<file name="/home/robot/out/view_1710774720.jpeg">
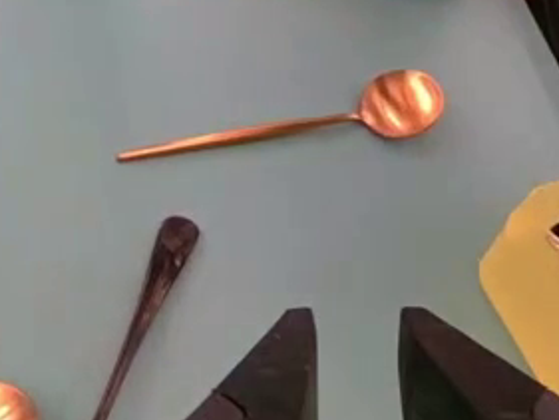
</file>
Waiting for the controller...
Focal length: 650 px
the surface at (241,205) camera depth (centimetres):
36.0
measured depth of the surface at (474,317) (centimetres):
36.3
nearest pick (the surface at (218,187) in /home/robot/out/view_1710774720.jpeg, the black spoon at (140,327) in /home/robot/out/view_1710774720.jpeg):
black spoon at (140,327) in /home/robot/out/view_1710774720.jpeg
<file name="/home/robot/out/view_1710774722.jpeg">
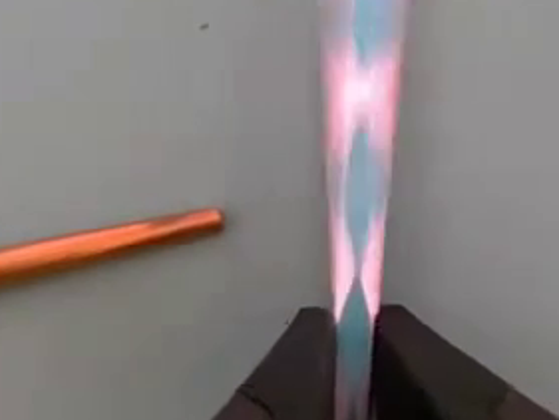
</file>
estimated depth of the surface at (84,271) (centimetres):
11.3
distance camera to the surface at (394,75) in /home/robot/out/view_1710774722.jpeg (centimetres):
10.9
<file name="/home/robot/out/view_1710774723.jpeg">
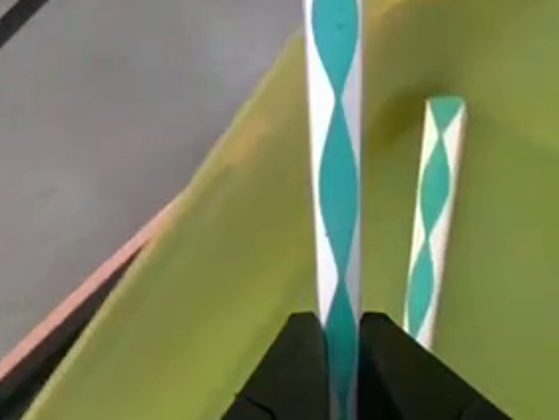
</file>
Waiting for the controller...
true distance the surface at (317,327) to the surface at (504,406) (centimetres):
8.9
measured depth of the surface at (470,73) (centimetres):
16.5
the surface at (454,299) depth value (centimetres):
17.2
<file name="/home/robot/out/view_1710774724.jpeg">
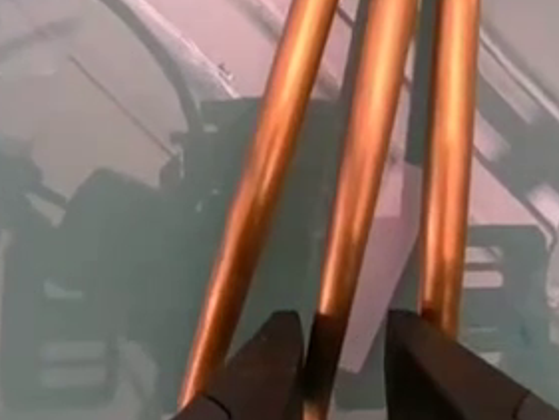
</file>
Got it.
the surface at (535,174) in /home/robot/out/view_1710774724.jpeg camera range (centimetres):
11.9
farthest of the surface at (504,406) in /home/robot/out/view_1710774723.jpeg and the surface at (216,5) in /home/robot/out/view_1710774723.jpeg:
surface at (216,5) in /home/robot/out/view_1710774723.jpeg
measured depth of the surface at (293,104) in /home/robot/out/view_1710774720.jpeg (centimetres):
41.1
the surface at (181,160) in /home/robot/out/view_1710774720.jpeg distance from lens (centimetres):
36.6
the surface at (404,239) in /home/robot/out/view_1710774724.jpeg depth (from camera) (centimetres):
11.9
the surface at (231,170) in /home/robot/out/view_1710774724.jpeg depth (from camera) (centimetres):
11.8
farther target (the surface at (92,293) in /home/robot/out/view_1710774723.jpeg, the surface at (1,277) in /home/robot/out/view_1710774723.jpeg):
surface at (1,277) in /home/robot/out/view_1710774723.jpeg
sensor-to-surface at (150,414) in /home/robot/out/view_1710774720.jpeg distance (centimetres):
28.7
